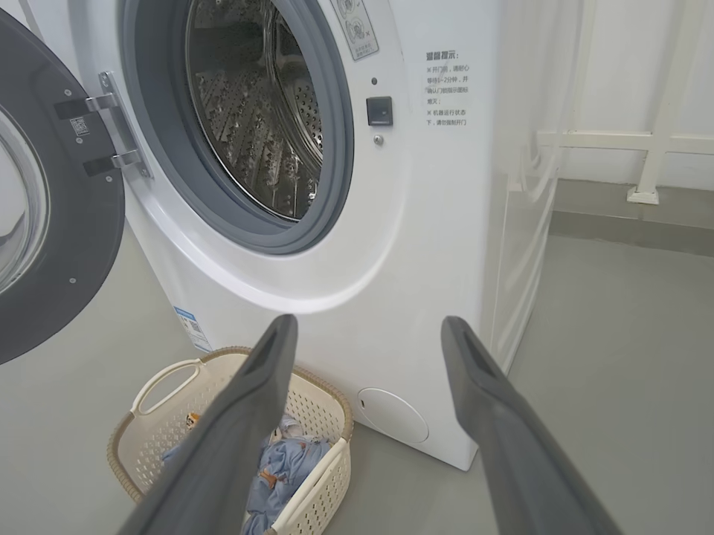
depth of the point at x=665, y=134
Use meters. 0.908 m
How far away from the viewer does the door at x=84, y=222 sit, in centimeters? 49.9 cm
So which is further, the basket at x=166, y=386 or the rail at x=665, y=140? the rail
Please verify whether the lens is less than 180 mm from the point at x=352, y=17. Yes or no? no
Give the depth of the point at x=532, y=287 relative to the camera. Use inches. 25.9 in
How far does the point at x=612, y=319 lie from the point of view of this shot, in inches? 28.2 in
